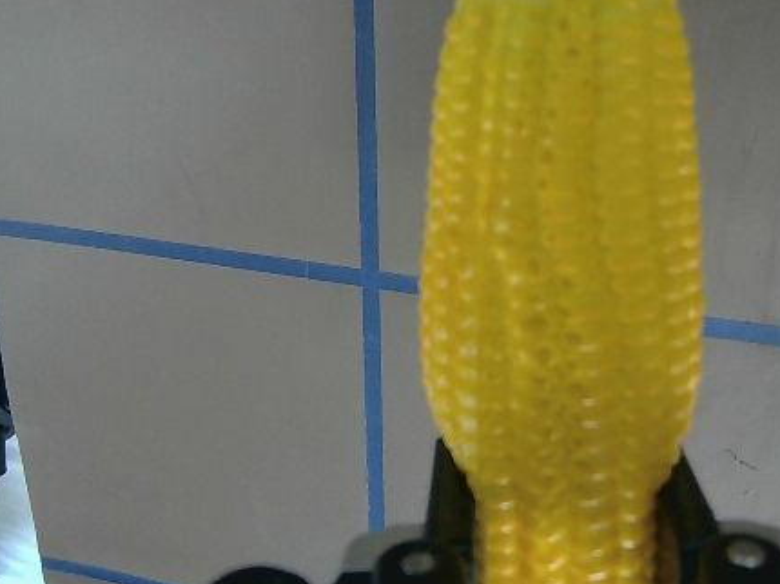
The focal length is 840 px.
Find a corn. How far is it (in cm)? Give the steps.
Location: (563, 309)
Opposite edges: (429, 194), (699, 194)
Span in the image = 699 - 429 = 270 px
True span ≈ 4.3 cm
Depth = focal length * true span / span in the image = 840 * 4.3 / 270 = 13.4 cm
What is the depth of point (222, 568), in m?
0.514
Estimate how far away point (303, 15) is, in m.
0.387
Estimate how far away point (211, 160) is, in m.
0.423
